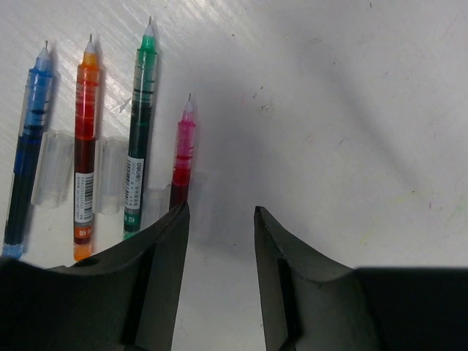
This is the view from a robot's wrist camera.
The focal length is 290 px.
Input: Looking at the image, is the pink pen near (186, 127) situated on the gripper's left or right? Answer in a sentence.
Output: With respect to the fingers, the pink pen near (186, 127) is located on the left.
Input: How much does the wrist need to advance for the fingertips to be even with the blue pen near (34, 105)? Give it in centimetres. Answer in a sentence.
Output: The forward offset of the blue pen near (34, 105) from the gripper's fingertips along the gripper's pointing direction is 2.6 centimetres.
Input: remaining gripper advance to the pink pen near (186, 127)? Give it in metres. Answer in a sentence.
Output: In the gripper's forward direction, the gap from the tips to the pink pen near (186, 127) measures 0.029 metres.
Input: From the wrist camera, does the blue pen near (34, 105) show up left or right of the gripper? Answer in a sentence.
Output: Relative to my fingers, the blue pen near (34, 105) is on my left.
